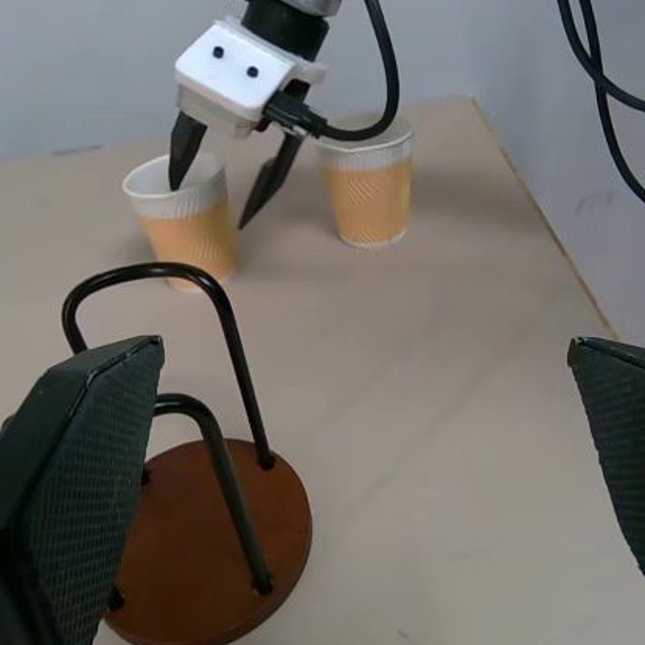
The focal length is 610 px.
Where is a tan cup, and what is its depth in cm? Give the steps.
Position in the image: (185, 221)
Edge pixels: (144, 226), (226, 212)
Apparent span = sqrt((226 - 144)^2 + (226 - 212)^2) = 83 px
Actual span ≈ 5.8 cm
Distance = focal length * actual span / apparent span = 610 * 5.8 / 83 = 42.6 cm
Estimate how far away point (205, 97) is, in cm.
32.6
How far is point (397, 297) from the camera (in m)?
0.40
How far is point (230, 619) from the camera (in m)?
0.24
